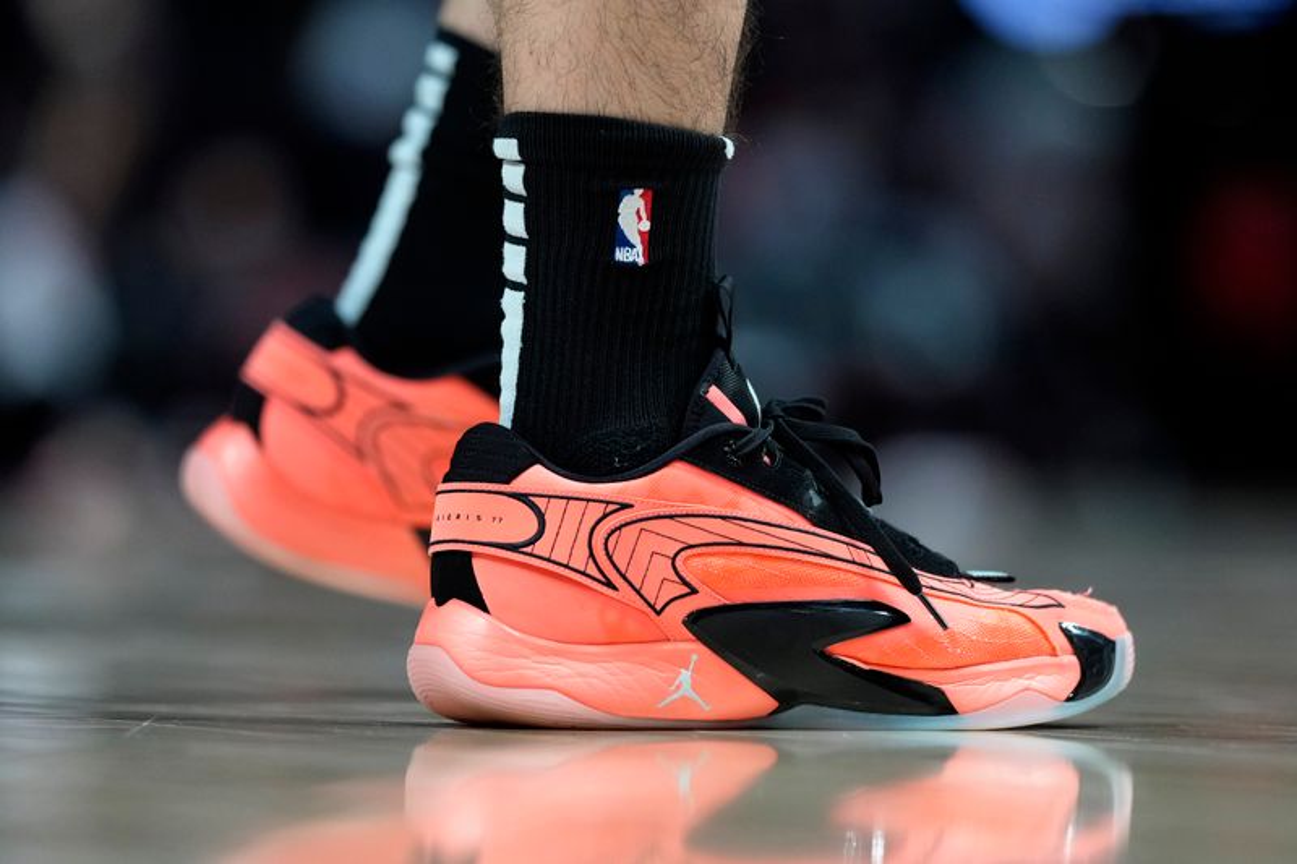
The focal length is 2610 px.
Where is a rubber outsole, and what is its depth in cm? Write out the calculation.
Pixel: (801, 717)
Edge pixels: (417, 697), (1112, 697)
Size in pixels = 1112 − 417 = 695 px
Actual size ≈ 31.5 cm
Depth = focal length × actual size / size in pixels = 2610 × 31.5 / 695 = 118.3 cm
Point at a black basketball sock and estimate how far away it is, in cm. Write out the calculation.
Pixel: (607, 282)
Edge pixels: (597, 474), (610, 120)
Size in pixels = √((610 − 597)² + (474 − 120)²) = 354 px
Actual size ≈ 16.3 cm
Depth = focal length × actual size / size in pixels = 2610 × 16.3 / 354 = 120.2 cm
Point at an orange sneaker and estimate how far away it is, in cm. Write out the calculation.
Pixel: (733, 594)
Edge pixels: (436, 560), (1132, 647)
Size in pixels = √((1132 − 436)² + (647 − 560)²) = 701 px
Actual size ≈ 32.0 cm
Depth = focal length × actual size / size in pixels = 2610 × 32.0 / 701 = 119.1 cm
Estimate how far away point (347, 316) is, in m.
1.545
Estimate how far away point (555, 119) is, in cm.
117.7
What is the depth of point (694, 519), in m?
1.184
